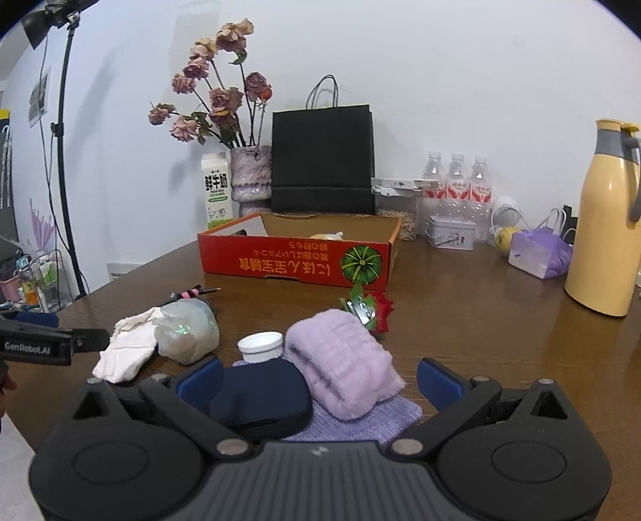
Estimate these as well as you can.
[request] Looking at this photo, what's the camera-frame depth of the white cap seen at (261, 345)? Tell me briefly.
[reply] 249 millimeters.
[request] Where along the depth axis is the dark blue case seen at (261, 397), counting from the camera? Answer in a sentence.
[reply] I'd say 191 millimeters.
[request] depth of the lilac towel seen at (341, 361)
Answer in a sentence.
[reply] The depth is 200 millimeters.
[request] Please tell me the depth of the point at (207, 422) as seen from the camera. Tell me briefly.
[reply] 64 millimeters, roughly.
